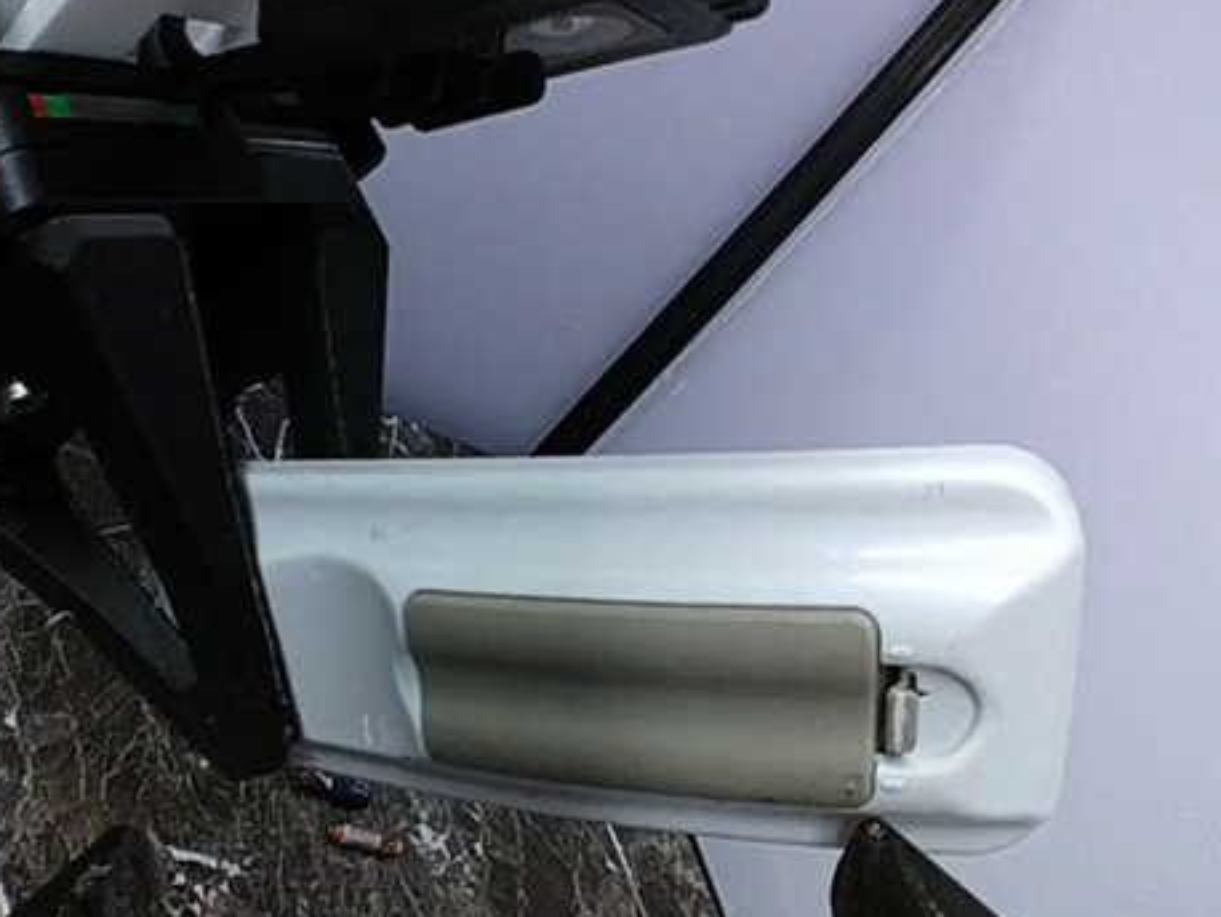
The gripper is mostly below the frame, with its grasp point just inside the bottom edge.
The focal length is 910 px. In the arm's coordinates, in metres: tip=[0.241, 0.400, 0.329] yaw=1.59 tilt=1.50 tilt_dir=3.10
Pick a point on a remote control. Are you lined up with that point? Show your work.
Remote control: at (731, 537)
Going straight down, the gripper lands: below the image
Gap right in the image ≈ -0.003 m
Gap up in the image ≈ 0.020 m
Image right, in the arm's axes = (cos(yaw), sin(yaw)) = (cos(1.59), sin(1.59)) = (-0.019, 1.000)
Image up, in the arm's axes = (-sin(yaw), cos(yaw)) = (-1.000, -0.019)
Move = gap right × image right + gap up × image up = -0.003 × (-0.019, 1.000) + 0.020 × (-1.000, -0.019) = (-0.020, -0.003) m
Goal = tip + move = (0.241, 0.400) + (-0.020, -0.003) = (0.221, 0.397) m
Length of the move = √((-0.020)² + (-0.003)²) = 0.02022 m
Lined up (within 0.02 m)? 0.02022 ≥ 0.02, so no
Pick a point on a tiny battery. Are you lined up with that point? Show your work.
Tiny battery: at (363, 838)
Going straight down, the gripper lands: below the image
Gap right in the image ≈ 0.152 m
Gap up in the image ≈ 0.219 m
Image right, in the arm's axes = (cos(yaw), sin(yaw)) = (cos(1.59), sin(1.59)) = (-0.019, 1.000)
Image up, in the arm's axes = (-sin(yaw), cos(yaw)) = (-1.000, -0.019)
Move = gap right × image right + gap up × image up = 0.152 × (-0.019, 1.000) + 0.219 × (-1.000, -0.019) = (-0.222, 0.148) m
Goal = tip + move = (0.241, 0.400) + (-0.222, 0.148) = (0.019, 0.548) m
Length of the move = √((-0.222)² + 0.148²) = 0.267 m
Lined up (within 0.02 m)? 0.267 ≥ 0.02, so no
